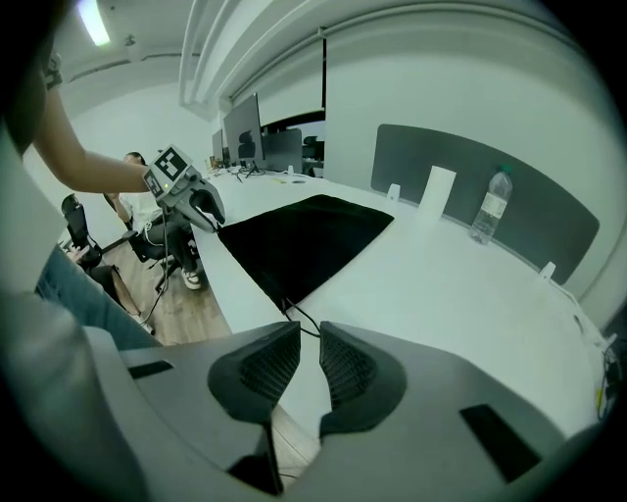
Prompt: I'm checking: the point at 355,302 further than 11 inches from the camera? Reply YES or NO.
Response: NO

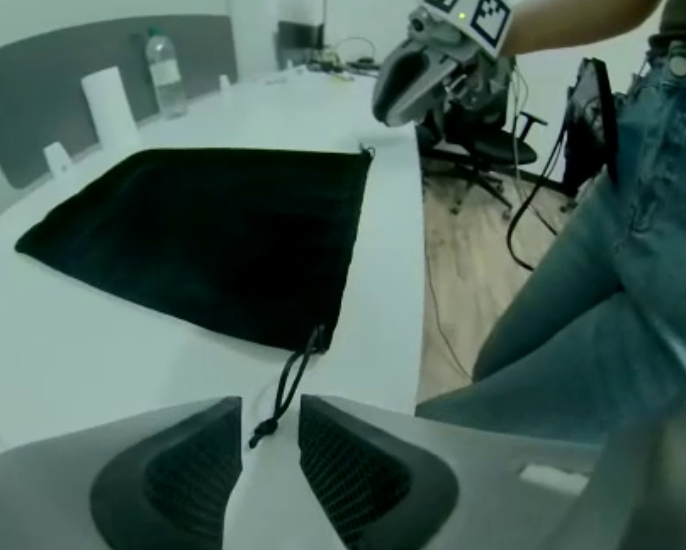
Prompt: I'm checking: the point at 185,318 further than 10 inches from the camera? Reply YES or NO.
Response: NO

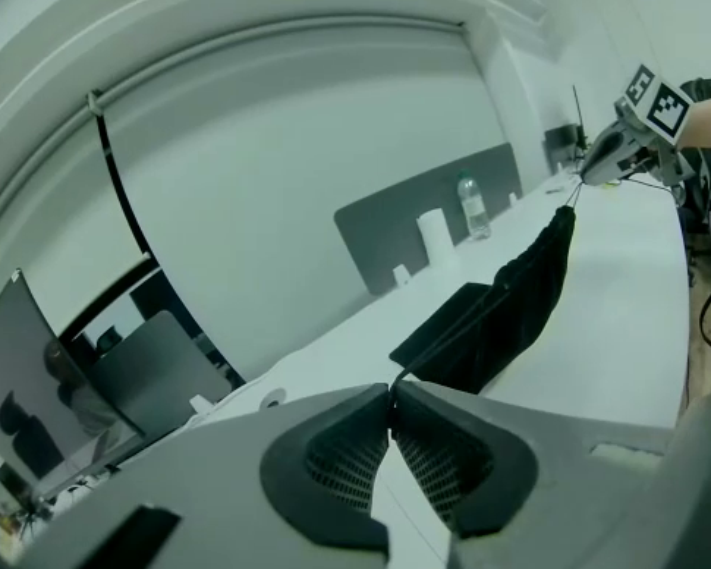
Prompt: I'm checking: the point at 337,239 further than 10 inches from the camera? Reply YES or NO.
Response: YES

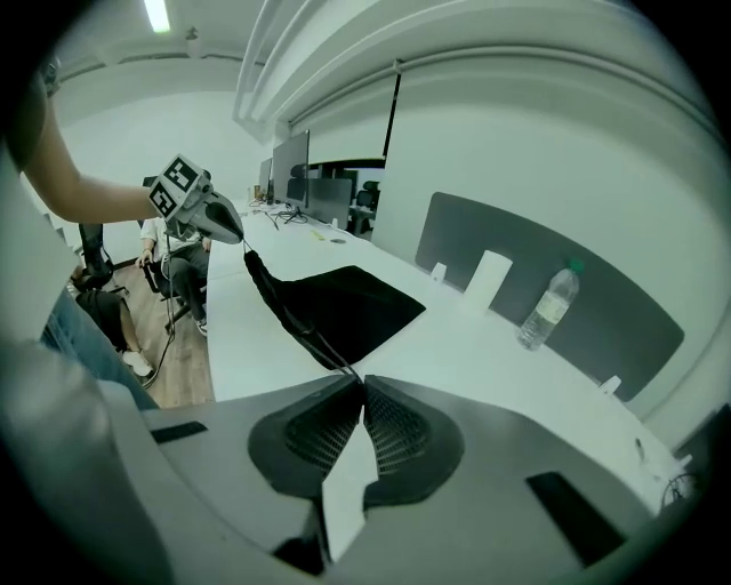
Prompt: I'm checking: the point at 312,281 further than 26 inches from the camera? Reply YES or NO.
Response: NO

